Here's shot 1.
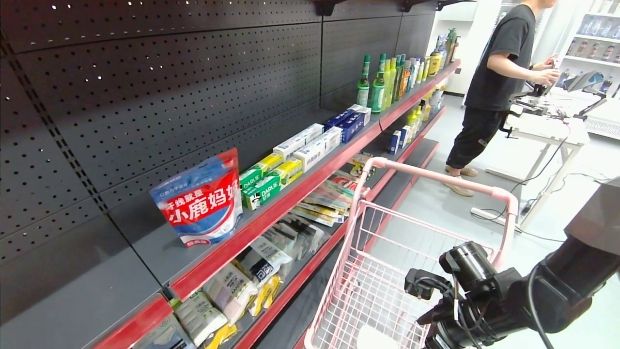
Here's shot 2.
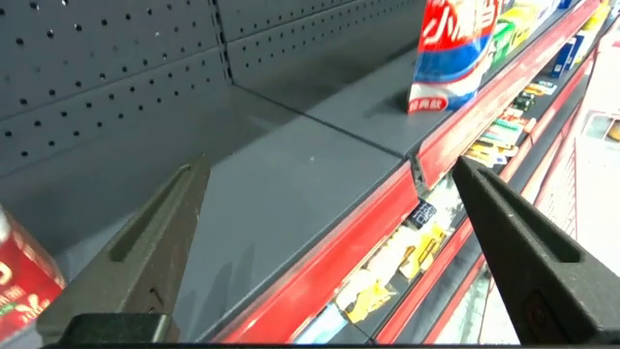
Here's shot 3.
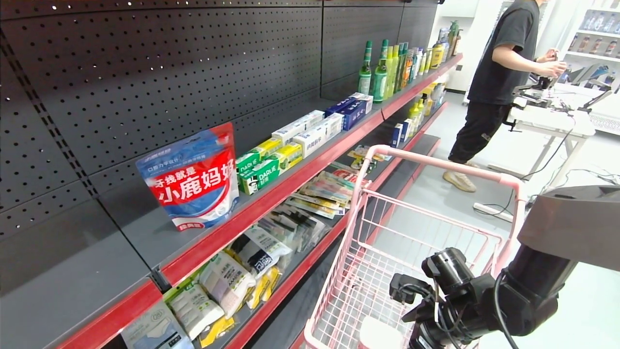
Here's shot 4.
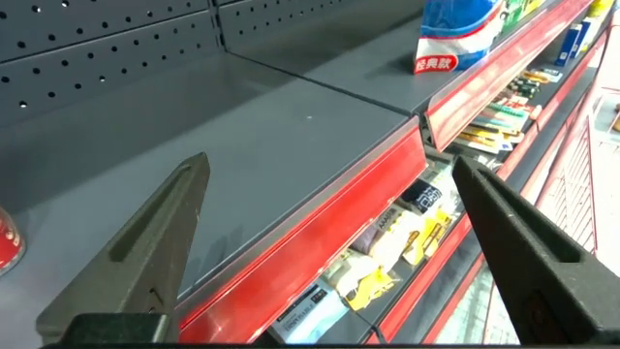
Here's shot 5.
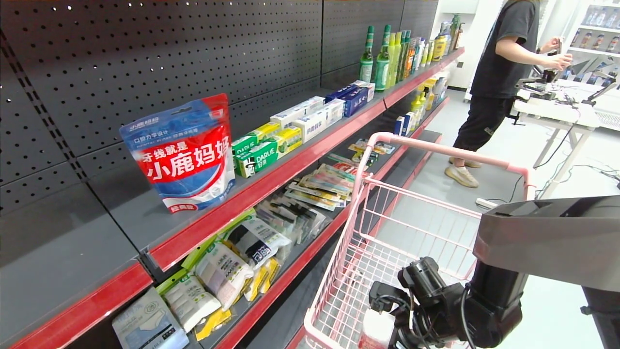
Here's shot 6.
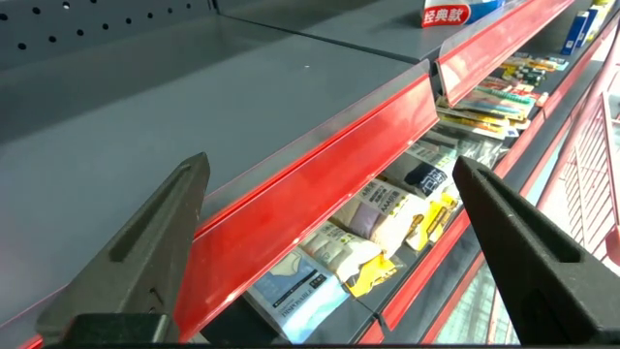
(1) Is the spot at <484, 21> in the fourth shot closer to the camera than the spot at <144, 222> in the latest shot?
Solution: no
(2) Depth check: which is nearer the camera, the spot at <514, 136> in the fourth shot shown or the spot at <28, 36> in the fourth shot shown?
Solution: spot at <28, 36> in the fourth shot shown
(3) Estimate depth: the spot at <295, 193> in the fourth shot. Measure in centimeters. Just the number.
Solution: 22.8
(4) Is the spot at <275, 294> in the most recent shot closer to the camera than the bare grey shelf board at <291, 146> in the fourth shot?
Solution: no
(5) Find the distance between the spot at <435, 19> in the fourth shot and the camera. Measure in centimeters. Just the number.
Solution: 30.8
